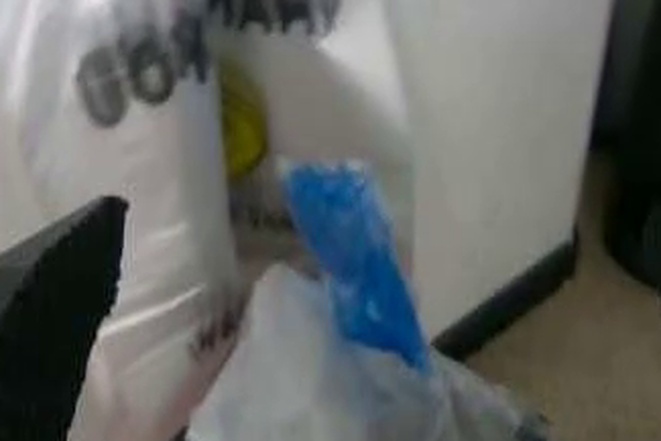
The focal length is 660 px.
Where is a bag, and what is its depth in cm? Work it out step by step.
Position in the image: (112, 78)
Endpoints: (11, 122), (219, 101)
Apparent span = √((219 - 11)² + (122 - 101)²) = 209 px
Real span ≈ 11.7 cm
Depth = focal length × real span / apparent span = 660 × 11.7 / 209 = 36.9 cm
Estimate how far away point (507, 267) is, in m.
0.79
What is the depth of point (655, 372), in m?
0.81
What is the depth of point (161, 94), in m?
0.39
